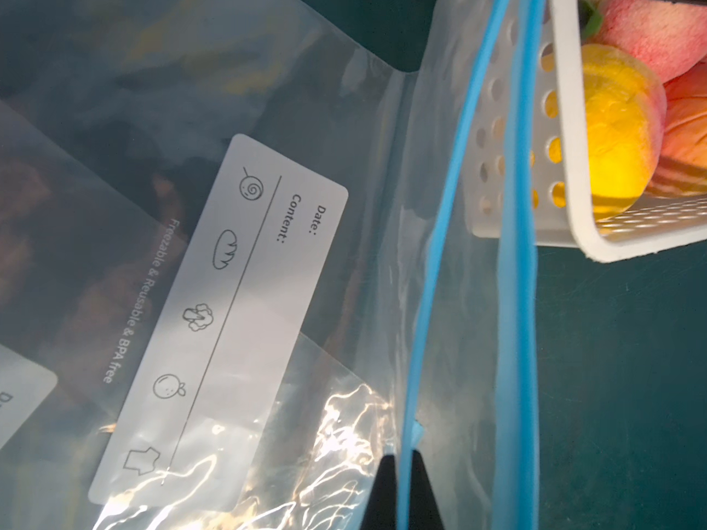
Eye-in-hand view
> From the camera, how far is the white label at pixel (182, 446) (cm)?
14.4
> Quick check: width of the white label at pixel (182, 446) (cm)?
5.1
